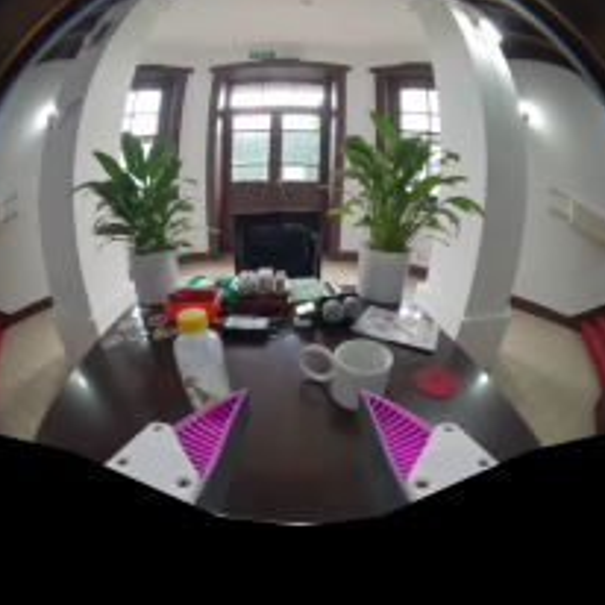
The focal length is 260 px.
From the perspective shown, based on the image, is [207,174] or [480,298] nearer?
[480,298]

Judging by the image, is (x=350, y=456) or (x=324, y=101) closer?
(x=350, y=456)

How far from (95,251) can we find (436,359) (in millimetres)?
1671

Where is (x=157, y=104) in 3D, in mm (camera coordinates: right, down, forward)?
(-2227, -2997, 2487)

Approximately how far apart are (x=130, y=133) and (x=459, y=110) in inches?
60.53

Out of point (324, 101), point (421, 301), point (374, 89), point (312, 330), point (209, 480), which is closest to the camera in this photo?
point (209, 480)

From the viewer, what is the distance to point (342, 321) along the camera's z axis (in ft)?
2.110

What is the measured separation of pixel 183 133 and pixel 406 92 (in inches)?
128.48

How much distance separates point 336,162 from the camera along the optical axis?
3173 mm

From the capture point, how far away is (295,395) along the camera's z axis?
41.1cm

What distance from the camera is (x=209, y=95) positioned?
8.294ft

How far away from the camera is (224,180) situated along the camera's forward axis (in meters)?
3.445

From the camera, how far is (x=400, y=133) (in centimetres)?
288.8

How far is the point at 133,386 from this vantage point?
0.385 metres

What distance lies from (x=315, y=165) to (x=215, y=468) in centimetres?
395.5

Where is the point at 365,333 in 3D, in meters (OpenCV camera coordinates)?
(0.148, 0.073, 0.587)

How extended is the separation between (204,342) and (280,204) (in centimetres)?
369.7

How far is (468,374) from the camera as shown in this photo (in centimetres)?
43.4

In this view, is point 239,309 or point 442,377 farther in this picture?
point 239,309

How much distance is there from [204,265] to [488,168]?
11.373 feet

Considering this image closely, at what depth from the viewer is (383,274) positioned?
2.269 ft

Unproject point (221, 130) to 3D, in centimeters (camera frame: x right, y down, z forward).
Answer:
(-118.0, -249.4, 299.3)

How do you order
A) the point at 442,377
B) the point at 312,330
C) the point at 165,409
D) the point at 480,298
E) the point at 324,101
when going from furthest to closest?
the point at 324,101 > the point at 480,298 > the point at 312,330 > the point at 442,377 > the point at 165,409
